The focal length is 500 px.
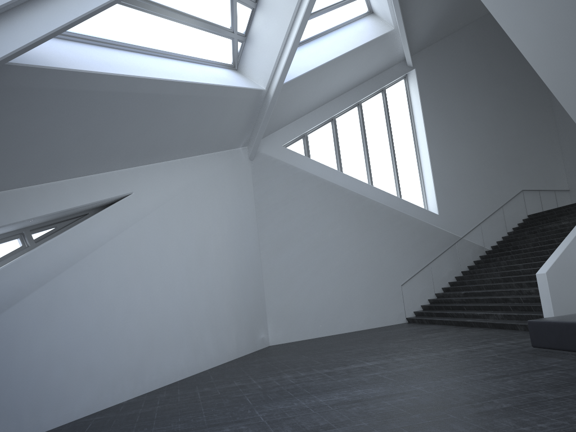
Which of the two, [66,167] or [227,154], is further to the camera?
[227,154]

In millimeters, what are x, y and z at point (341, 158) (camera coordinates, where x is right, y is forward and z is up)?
(1890, 17735, 2050)

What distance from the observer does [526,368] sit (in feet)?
23.6

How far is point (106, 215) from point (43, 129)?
2.10 metres

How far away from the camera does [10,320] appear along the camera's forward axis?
637cm

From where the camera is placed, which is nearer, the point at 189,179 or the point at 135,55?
the point at 135,55

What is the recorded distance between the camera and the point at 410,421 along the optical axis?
517cm

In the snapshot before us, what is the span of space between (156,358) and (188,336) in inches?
48.7

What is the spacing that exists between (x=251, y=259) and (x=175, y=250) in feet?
13.1

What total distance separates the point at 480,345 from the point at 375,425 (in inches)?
218

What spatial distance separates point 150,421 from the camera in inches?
258

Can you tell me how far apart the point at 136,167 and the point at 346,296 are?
860 cm

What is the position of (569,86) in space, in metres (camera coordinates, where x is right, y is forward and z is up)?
(7.03, 12.46, 3.22)

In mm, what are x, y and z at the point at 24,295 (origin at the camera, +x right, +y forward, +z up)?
(-3511, 6646, -1053)

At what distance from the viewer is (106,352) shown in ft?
26.1

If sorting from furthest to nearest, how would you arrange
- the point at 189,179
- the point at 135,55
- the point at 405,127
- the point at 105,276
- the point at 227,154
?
1. the point at 405,127
2. the point at 227,154
3. the point at 189,179
4. the point at 135,55
5. the point at 105,276

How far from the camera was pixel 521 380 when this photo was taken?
645 cm

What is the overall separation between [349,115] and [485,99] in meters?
7.00

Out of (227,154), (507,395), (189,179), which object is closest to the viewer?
(507,395)

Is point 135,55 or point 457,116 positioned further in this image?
point 457,116

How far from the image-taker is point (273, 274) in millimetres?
14960

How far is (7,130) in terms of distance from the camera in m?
6.36

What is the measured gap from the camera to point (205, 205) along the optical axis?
12015 millimetres
